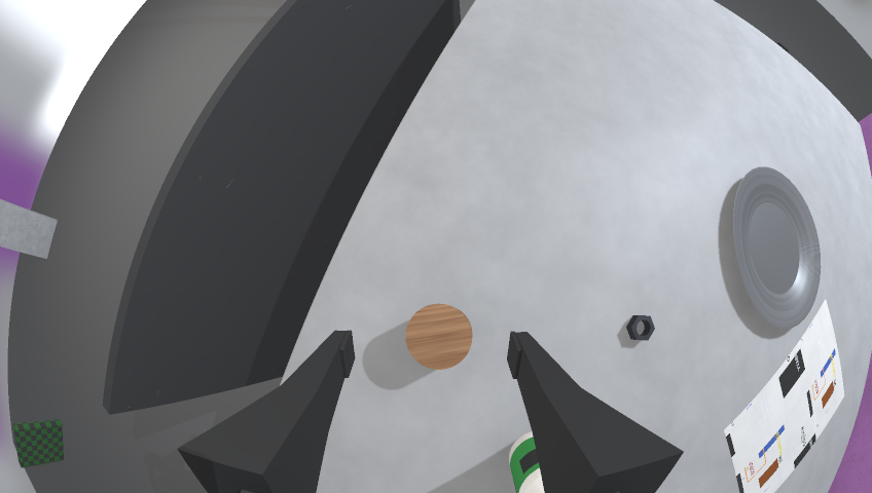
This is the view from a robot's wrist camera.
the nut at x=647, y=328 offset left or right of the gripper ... right: 22.4 centimeters
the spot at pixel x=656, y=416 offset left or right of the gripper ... right: 24.5 centimeters
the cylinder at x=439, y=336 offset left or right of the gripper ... right: 0.6 centimeters
